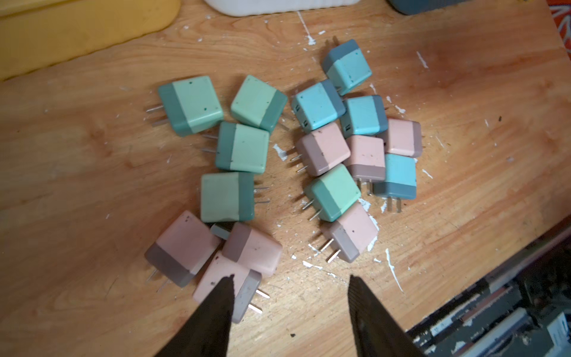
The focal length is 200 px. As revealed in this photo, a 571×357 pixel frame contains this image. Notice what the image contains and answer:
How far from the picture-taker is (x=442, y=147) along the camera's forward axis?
0.917 feet

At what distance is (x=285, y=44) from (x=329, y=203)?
180 mm

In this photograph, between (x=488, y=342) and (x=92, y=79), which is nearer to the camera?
(x=92, y=79)

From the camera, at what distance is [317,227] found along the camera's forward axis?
0.221m

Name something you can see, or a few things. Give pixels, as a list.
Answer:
- pink plug (213, 278)

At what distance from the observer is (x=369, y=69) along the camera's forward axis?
226 mm

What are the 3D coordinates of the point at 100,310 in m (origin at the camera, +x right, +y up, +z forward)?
(-0.159, -0.109, 0.169)

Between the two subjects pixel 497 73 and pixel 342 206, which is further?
pixel 497 73

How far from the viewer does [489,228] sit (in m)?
0.281

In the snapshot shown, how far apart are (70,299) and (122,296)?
0.036 meters

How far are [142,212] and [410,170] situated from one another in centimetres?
27.8

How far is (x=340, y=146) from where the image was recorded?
8.03 inches

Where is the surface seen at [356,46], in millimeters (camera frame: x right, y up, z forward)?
(77, 134, 227)

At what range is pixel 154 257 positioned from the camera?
0.166m

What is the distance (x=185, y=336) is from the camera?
62 millimetres

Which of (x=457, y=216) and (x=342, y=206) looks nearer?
(x=342, y=206)

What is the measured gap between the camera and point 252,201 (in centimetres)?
18.4

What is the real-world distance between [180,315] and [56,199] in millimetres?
144
